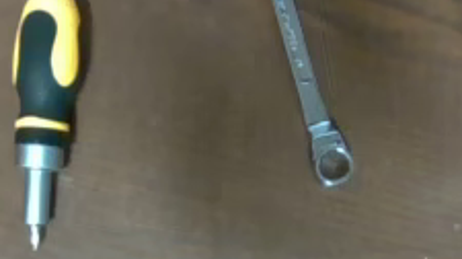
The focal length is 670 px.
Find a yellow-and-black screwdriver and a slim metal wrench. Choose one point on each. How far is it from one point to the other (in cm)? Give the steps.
Yellow-and-black screwdriver: at (46, 68), depth ≈ 30.0 cm
Slim metal wrench: at (333, 159), depth ≈ 31.6 cm
Gap in the image plane ≈ 13.8 cm
Depth gap = 31.6 - 30.0 = 1.6 cm
Total distance = √(gap in the image plane² + depth gap²) = √(13.8² + 1.6²) = 13.9 cm
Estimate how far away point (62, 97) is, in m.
0.303
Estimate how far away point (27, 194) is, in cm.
30.7
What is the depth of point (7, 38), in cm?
33.0
